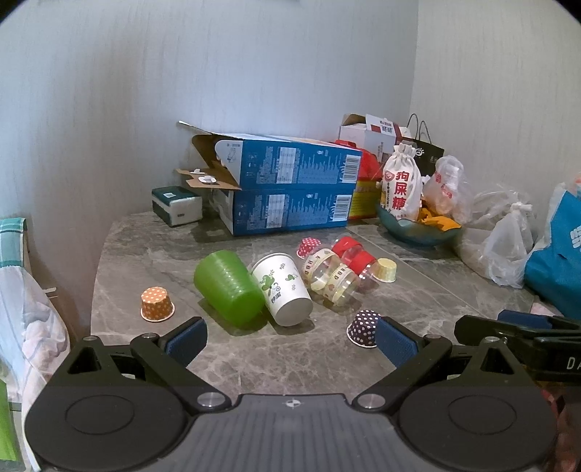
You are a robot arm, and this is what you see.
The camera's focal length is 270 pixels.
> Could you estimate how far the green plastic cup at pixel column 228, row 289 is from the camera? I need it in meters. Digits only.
0.310
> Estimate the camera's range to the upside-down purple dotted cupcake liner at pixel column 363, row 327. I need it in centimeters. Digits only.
31.1
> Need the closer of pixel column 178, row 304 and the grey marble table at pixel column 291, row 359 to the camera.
grey marble table at pixel column 291, row 359
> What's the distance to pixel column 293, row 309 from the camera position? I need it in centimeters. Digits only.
32.0
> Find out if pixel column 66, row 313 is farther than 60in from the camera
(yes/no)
No
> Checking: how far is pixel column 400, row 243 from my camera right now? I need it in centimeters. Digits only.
62.4
